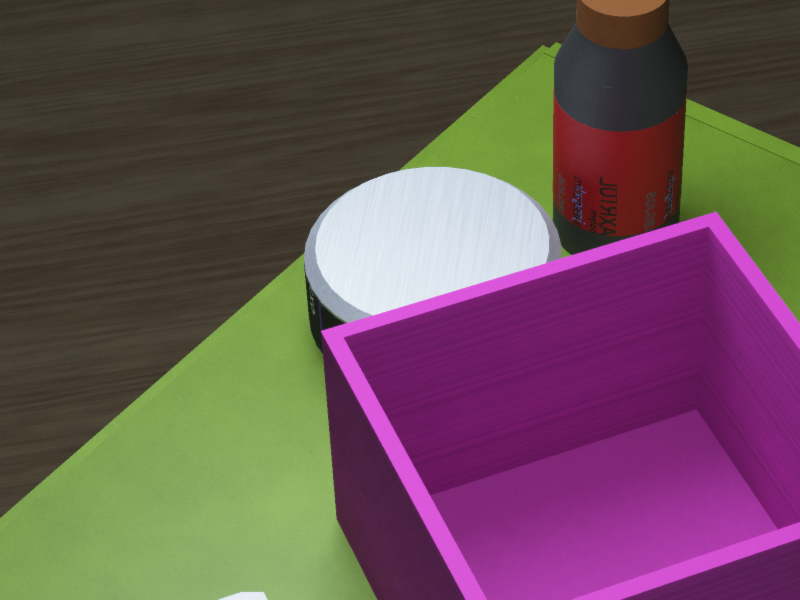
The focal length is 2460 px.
1. Checking: how far is the bottle located at x=617, y=124 from my camera right now? (in metres) Return JSON.
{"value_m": 0.8}
2. Given the spot at pixel x=326, y=142 and the spot at pixel x=416, y=263, return the one farther from the camera. Return JSON.
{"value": "spot at pixel x=326, y=142"}
3. depth of the spot at pixel x=27, y=389
(in metres) Return JSON.
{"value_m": 2.4}
4. Give me the difference in range between the spot at pixel x=727, y=103 and the spot at pixel x=692, y=169, the first being farther. (in metres) Return JSON.
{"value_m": 1.8}
